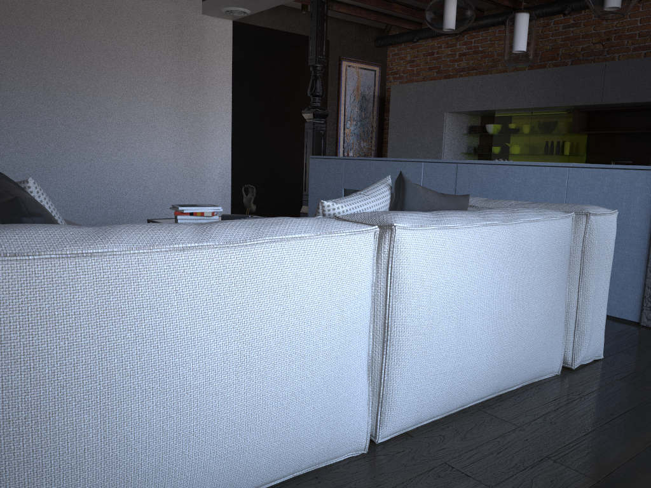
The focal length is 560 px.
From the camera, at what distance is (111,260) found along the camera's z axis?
3.56 ft

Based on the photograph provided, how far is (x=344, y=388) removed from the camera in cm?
148

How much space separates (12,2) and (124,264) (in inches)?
216

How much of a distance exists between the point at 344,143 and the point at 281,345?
6972 millimetres

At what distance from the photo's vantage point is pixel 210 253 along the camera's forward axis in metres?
1.22

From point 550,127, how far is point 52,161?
17.2ft

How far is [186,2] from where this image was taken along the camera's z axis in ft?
20.9

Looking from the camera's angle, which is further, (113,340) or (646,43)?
(646,43)

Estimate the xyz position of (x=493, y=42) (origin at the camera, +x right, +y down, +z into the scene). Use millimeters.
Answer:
(2079, -2550, 6995)

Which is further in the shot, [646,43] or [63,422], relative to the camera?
[646,43]

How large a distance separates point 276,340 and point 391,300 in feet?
1.38

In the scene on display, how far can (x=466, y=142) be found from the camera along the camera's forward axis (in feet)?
23.3

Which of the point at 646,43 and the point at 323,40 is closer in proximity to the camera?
the point at 323,40

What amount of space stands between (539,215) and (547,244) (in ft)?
0.37

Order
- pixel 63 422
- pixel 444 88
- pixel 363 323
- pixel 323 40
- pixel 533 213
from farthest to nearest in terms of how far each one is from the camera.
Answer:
pixel 444 88
pixel 323 40
pixel 533 213
pixel 363 323
pixel 63 422

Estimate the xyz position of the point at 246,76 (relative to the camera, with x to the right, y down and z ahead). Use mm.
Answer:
(-1311, -2857, 9411)

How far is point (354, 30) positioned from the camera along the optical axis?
794 centimetres

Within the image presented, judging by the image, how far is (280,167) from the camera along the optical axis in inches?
348

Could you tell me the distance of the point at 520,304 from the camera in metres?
1.93

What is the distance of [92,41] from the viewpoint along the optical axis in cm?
582

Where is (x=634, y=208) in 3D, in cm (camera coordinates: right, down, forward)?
(164, -21, 298)

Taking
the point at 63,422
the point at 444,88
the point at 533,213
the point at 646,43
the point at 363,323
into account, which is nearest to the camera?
the point at 63,422

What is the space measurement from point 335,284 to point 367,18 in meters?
6.56
